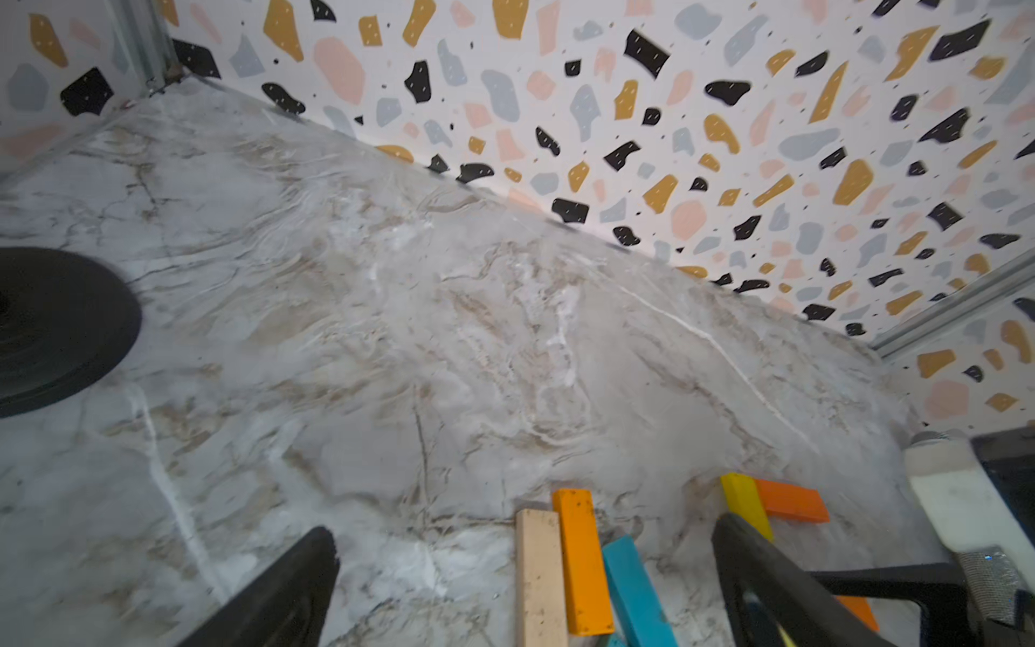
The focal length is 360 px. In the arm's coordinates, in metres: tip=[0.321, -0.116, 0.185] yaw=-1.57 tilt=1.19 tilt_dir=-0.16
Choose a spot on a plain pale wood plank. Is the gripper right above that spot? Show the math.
Plain pale wood plank: at (540, 567)
Where the gripper would land: (406, 608)
Error right in the image ~ 0.084 m
Error up in the image ~ 0.023 m
Image right, in the arm's axes = (cos(yaw), sin(yaw)) = (cos(-1.57), sin(-1.57)) = (0.001, -1.000)
Image up, in the arm's axes = (-sin(yaw), cos(yaw)) = (1.000, 0.001)
Move = error right * image right + error up * image up = 0.084 * (0.001, -1.000) + 0.023 * (1.000, 0.001) = (0.023, -0.084) m
Goal = tip + move = (0.321, -0.116) + (0.023, -0.084) = (0.344, -0.200) m
Length of the move = sqrt(0.023**2 + (-0.084)**2) = 0.087 m
Lined up (within 0.02 m)? 0.087 >= 0.02, so no
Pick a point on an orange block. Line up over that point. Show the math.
Orange block: at (591, 621)
Where the gripper would land: (406, 608)
Error right in the image ~ 0.119 m
Error up in the image ~ -0.004 m
Image right, in the arm's axes = (cos(yaw), sin(yaw)) = (cos(-1.57), sin(-1.57)) = (0.001, -1.000)
Image up, in the arm's axes = (-sin(yaw), cos(yaw)) = (1.000, 0.001)
Move = error right * image right + error up * image up = 0.119 * (0.001, -1.000) + (-0.004) * (1.000, 0.001) = (-0.004, -0.119) m
Goal = tip + move = (0.321, -0.116) + (-0.004, -0.119) = (0.317, -0.235) m
Length of the move = sqrt((-0.004)**2 + (-0.119)**2) = 0.119 m
Lined up already (within 0.02 m)? 0.119 >= 0.02, so no
